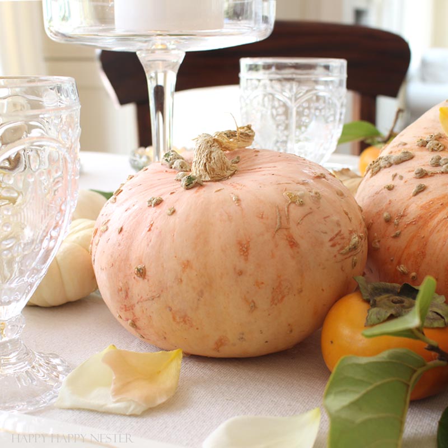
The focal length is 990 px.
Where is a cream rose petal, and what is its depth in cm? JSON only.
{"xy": [131, 374], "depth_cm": 55.0}
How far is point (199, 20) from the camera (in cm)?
67.2
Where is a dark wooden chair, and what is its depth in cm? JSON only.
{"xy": [285, 41], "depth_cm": 143.1}
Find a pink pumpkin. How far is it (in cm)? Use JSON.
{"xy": [228, 255], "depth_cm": 55.7}
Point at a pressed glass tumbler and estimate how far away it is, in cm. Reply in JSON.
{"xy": [294, 103], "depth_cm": 87.0}
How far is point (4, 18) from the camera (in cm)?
184.6
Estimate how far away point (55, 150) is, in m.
0.547
